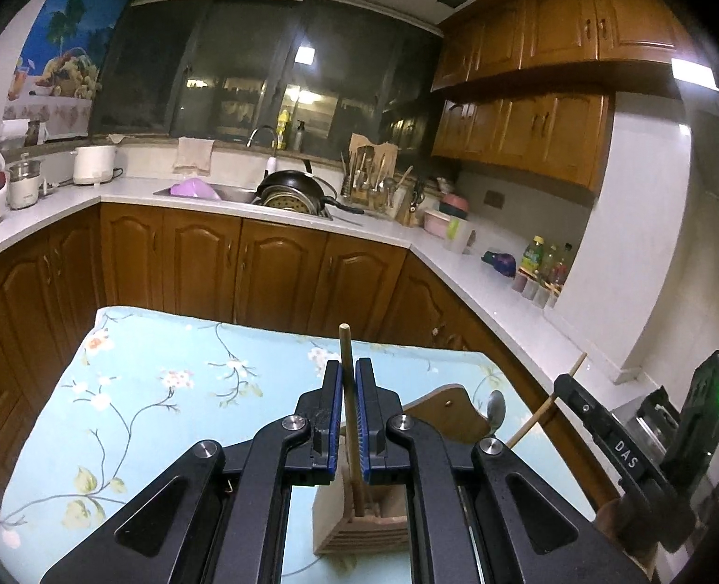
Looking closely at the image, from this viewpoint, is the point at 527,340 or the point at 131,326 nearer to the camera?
the point at 131,326

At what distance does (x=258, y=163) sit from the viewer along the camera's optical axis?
1.422 m

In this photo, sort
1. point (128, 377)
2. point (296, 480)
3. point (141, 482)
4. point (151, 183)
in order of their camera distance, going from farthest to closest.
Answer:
1. point (151, 183)
2. point (128, 377)
3. point (141, 482)
4. point (296, 480)

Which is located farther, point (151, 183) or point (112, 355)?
point (151, 183)

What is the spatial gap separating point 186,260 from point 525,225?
159.5cm

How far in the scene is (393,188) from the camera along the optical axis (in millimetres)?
1478

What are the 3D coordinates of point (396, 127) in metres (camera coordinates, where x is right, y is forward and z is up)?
(0.253, 1.645, 1.070)

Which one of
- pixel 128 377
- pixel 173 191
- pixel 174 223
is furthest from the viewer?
pixel 173 191

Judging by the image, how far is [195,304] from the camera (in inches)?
45.52

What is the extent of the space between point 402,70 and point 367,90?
1.006 feet

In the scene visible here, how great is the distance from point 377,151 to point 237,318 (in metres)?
1.081

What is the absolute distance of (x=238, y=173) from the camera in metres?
1.425

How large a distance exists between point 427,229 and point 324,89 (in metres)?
1.091

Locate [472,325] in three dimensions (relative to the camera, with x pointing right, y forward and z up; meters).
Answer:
(0.327, 0.785, -0.096)

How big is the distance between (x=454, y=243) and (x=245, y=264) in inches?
37.25

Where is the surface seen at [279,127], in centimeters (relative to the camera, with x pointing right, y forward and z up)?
(-42.2, 134.0, 90.1)

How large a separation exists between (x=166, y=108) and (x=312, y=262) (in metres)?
1.464

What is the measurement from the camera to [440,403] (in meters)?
0.189

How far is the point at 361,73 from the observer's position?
1.452 meters

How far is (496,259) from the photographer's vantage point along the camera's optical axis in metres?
1.273

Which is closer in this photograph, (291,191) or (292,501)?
(292,501)

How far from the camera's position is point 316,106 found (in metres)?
1.490

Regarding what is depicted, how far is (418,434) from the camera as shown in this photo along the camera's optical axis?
7.2cm
